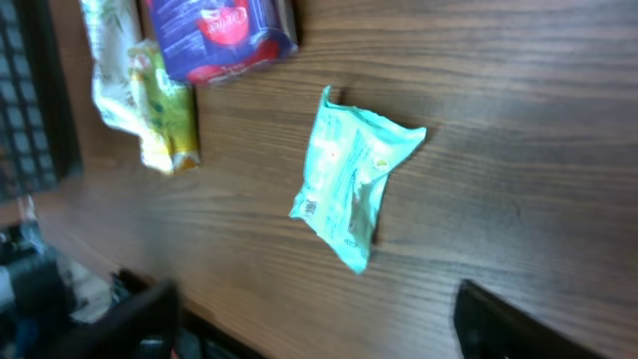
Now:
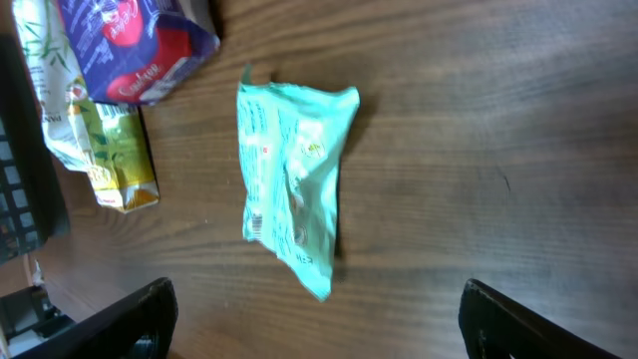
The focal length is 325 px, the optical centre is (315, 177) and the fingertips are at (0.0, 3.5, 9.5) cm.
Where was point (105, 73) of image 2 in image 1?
[191, 59]
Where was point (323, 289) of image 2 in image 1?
[360, 267]
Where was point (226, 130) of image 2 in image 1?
[287, 123]
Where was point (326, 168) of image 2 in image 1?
[382, 177]
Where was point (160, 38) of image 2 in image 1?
[261, 47]
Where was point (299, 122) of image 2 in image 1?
[374, 143]
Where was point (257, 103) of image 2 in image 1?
[337, 118]
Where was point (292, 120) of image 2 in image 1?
[368, 140]
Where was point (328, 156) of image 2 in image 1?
[390, 171]
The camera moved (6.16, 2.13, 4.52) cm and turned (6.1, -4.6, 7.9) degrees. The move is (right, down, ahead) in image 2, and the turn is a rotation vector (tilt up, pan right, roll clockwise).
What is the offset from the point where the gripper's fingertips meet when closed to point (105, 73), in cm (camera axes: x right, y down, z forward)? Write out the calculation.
Same point in image 1: (191, 59)
Lens distortion: small
Corrected for the turn = (191, 59) rotated by (-6.1, 4.6, -7.9) degrees = (211, 115)
Disparity in x = 211 - 105 = 106 px
Pixels from centre = 211 - 315 = -104 px
Depth = (focal length * move right - pixels from centre * move ahead) / disparity = (325 * 6.16 - (-104) * 4.52) / 106 = (2002 - (-470.08)) / 106 = 2472.08 / 106 = 23.3 cm
Right of the camera ~ -15.3 cm
Down from the camera ~ -7.6 cm
Offset = (right, down, depth) - fingertips = (-15.3, -7.6, 23.3) - (0.0, 3.5, 9.5) = (-15.3, -11.1, 13.8) cm
Between the fingers? no
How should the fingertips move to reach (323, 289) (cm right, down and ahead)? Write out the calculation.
Same point in image 1: (360, 267)
Lens distortion: small
Corrected for the turn = (360, 267) rotated by (-6.1, 4.6, -7.9) degrees = (404, 298)
Disparity in x = 404 - 323 = 81 px
Pixels from centre = 404 - 315 = 89 px
Depth = (focal length * move right - pixels from centre * move ahead) / disparity = (325 * 6.16 - 89 * 4.52) / 81 = (2002 - 402.28) / 81 = 1599.72 / 81 = 19.7 cm
Right of the camera = (x - centre x) * depth / focal length = (323 - 315) * 19.7 / 325 = 0.5 cm
Down from the camera = (y - centre y) * depth / focal length = (289 - 177) * 19.7 / 325 = 6.8 cm
Offset = (right, down, depth) - fingertips = (0.5, 6.8, 19.7) - (0.0, 3.5, 9.5) = (0.5, 3.3, 10.2) cm
Between the fingers? no
